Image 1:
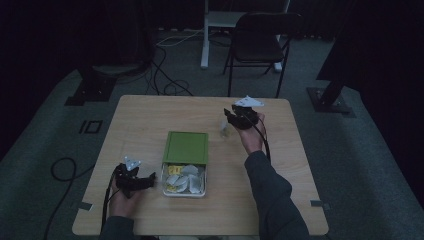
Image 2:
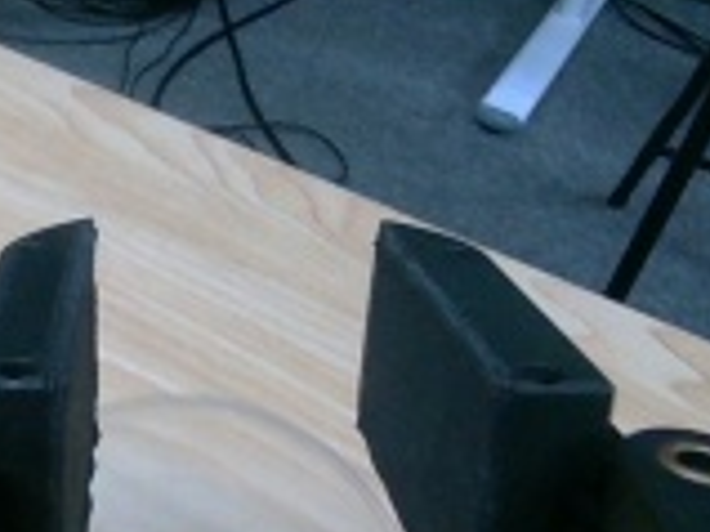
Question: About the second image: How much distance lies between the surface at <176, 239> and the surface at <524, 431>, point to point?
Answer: The surface at <524, 431> lies at a distance from the surface at <176, 239> of about 26.8 cm.

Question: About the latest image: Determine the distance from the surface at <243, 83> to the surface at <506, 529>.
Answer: The surface at <243, 83> and the surface at <506, 529> sit about 142.3 cm from each other.

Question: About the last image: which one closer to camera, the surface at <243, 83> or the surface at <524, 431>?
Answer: When the surface at <243, 83> and the surface at <524, 431> are compared by distance to the camera, the closer is the surface at <524, 431>.

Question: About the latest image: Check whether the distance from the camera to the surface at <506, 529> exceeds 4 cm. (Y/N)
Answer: Y.

